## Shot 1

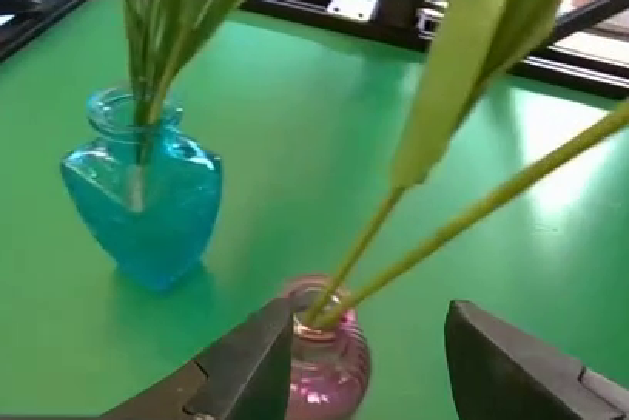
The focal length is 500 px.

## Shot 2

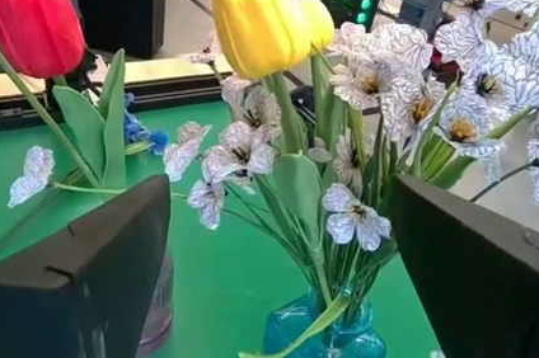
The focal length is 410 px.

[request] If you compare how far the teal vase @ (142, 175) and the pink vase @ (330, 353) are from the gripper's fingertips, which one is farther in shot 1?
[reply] teal vase
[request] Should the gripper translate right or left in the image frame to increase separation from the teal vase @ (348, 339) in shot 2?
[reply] left
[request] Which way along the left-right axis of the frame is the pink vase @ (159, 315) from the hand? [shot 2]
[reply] left
